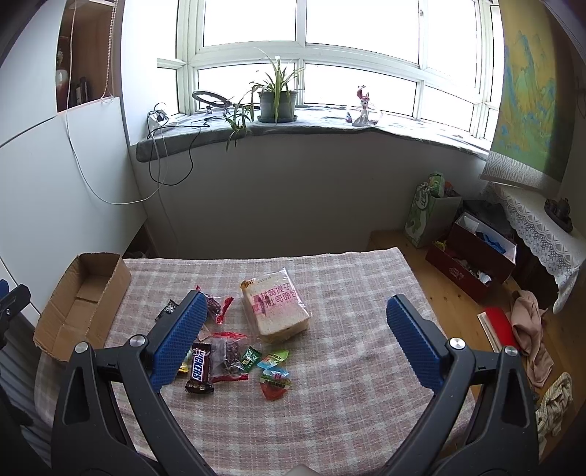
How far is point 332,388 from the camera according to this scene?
0.817ft

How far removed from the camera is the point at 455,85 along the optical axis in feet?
3.772

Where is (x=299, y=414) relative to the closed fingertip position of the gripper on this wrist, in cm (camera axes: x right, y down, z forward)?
(0.6, 19.8, 9.1)

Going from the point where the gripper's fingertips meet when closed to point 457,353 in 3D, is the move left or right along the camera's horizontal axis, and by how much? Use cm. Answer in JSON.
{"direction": "right", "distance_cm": 5.9}

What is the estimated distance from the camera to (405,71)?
43.94 inches

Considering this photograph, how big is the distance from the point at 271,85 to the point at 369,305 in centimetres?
69.1

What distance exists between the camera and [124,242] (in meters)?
0.636

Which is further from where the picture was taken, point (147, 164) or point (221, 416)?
point (147, 164)

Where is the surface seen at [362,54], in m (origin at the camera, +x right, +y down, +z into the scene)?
(0.432, -1.124, 1.061)

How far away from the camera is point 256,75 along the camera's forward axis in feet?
3.792

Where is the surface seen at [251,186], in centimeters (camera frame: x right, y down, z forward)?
(-14.6, -15.6, 75.9)

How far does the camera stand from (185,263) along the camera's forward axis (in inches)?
17.29

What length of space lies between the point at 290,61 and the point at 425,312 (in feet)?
4.717

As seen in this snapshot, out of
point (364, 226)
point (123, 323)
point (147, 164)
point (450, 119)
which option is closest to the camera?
point (123, 323)

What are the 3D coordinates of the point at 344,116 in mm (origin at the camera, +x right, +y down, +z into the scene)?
(226, -513, 901)

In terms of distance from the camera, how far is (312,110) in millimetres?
1016

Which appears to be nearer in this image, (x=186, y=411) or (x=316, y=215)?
(x=186, y=411)

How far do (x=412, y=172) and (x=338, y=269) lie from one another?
23.36 inches

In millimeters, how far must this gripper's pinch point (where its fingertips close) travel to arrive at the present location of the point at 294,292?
221

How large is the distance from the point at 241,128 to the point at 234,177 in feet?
0.566

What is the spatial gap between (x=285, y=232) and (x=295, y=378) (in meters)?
0.652

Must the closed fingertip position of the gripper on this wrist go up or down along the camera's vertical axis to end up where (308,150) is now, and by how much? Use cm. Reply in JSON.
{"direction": "up", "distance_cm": 30.3}

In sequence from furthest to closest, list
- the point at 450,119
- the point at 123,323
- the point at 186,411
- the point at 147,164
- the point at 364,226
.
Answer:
the point at 450,119, the point at 364,226, the point at 147,164, the point at 123,323, the point at 186,411

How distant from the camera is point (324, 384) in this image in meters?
0.255

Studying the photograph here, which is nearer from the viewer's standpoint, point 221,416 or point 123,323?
point 221,416

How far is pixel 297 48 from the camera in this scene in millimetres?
1031

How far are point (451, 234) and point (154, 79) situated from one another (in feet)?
4.559
